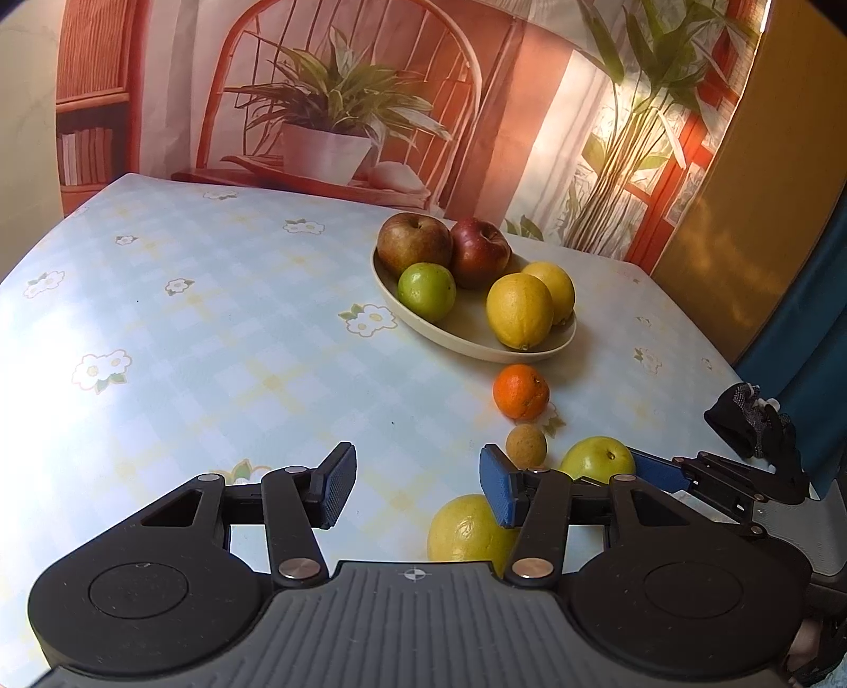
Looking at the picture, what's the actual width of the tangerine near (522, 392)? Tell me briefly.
Just about 3.9 cm.
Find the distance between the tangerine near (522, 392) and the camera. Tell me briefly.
Close to 25.4 cm.
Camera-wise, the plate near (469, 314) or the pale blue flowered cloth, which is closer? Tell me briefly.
It looks like the pale blue flowered cloth is nearer.
